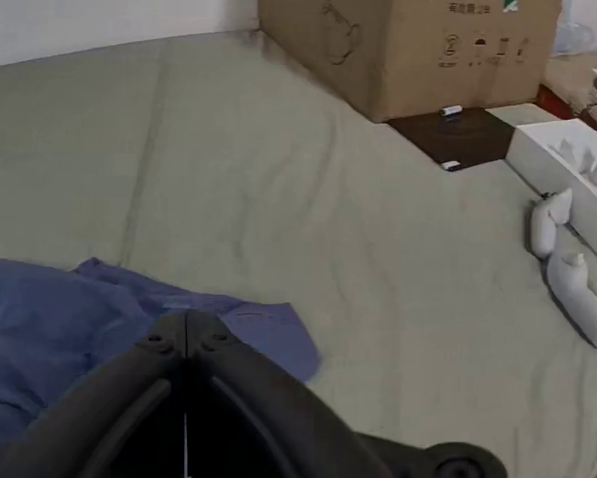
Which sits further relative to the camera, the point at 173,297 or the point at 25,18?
the point at 25,18

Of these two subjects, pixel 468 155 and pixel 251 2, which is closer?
pixel 468 155

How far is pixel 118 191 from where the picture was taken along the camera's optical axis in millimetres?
459

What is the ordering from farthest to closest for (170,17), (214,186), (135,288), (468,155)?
(170,17), (468,155), (214,186), (135,288)

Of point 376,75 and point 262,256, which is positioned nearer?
point 262,256

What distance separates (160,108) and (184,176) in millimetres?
210

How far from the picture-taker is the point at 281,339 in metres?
0.351

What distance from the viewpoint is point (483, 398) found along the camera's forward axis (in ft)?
1.093

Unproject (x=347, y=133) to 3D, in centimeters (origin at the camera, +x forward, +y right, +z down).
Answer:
(62.4, 8.3, -16.6)

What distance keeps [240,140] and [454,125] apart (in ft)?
1.319

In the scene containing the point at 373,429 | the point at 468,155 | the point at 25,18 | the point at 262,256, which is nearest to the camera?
the point at 373,429

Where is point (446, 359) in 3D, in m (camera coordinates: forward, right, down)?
(0.360, 0.144, 0.116)

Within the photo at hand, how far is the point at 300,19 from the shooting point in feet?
2.610

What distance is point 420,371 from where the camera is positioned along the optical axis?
348mm

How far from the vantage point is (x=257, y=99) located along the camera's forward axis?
2.230 ft

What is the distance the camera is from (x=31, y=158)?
0.483 m

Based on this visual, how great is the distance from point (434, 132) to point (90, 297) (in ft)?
1.950

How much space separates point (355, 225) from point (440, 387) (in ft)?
0.688

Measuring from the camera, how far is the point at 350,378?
0.338 m

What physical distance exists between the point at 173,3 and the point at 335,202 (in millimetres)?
784

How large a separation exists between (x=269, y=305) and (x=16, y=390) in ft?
0.770

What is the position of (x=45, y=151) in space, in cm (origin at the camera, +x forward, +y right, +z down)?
(49.8, -38.2, -12.4)

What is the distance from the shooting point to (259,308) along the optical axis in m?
0.370
